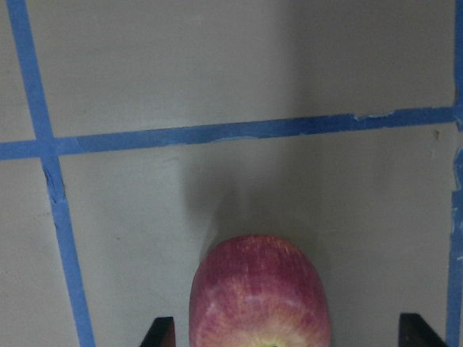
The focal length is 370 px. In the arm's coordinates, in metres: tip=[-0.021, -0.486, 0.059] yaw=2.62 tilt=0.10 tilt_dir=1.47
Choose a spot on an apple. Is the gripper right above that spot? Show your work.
Apple: at (259, 326)
Going straight down, the gripper lands at: (283, 317)
Error right in the image: about -0.011 m
Error up in the image: about -0.004 m
Image right, in the arm's axes = (cos(yaw), sin(yaw)) = (cos(2.62), sin(2.62)) = (-0.867, 0.498)
Image up, in the arm's axes = (-sin(yaw), cos(yaw)) = (-0.498, -0.867)
Move = error right * image right + error up * image up = -0.011 * (-0.867, 0.498) + (-0.004) * (-0.498, -0.867) = (0.012, -0.002) m
Target = tip + move = (-0.021, -0.486) + (0.012, -0.002) = (-0.009, -0.488) m
Length of the move = sqrt(0.012^2 + (-0.002)^2) = 0.012 m
Lined up (within 0.02 m)? 0.012 < 0.02, so yes
